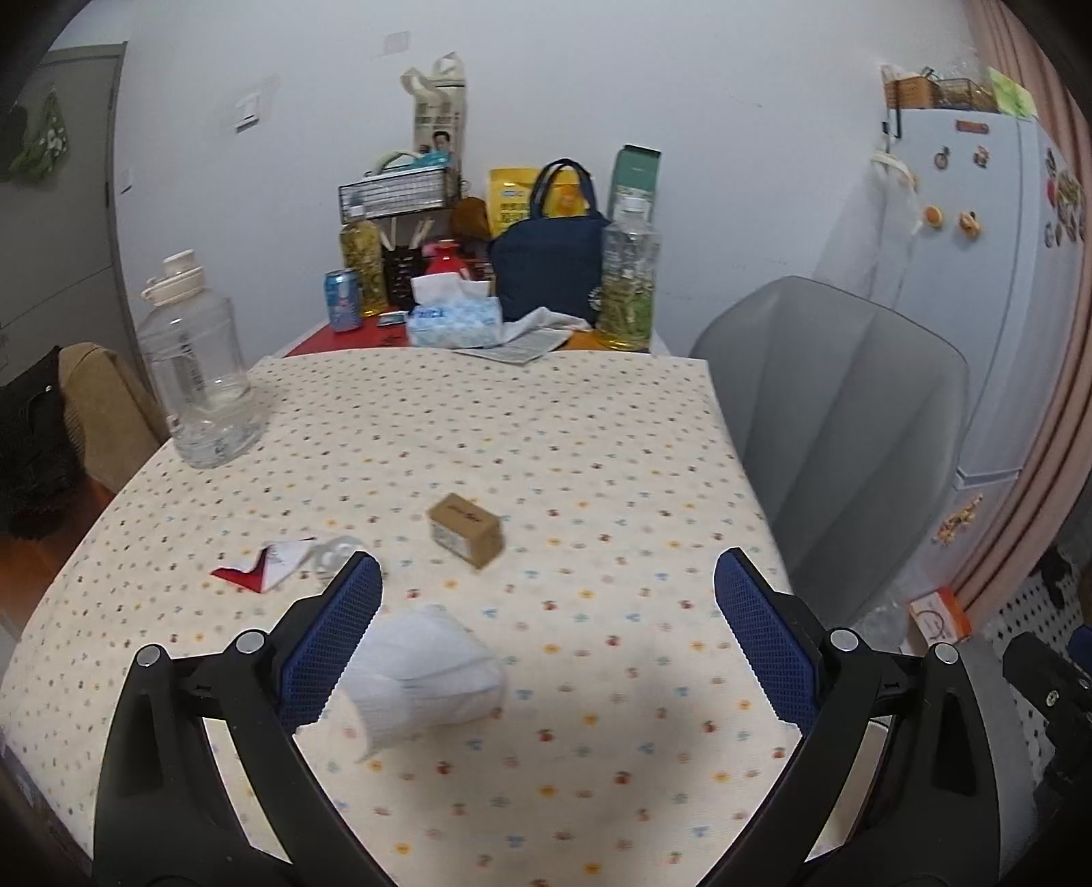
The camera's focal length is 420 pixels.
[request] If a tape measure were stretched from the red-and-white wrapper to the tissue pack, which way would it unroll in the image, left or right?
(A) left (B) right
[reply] B
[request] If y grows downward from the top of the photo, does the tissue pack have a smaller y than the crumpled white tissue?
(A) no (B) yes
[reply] B
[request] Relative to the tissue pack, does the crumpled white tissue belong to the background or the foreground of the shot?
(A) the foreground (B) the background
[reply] A
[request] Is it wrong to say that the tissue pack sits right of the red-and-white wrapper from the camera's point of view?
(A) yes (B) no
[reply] B
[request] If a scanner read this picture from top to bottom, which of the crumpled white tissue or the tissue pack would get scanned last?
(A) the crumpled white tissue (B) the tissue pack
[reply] A
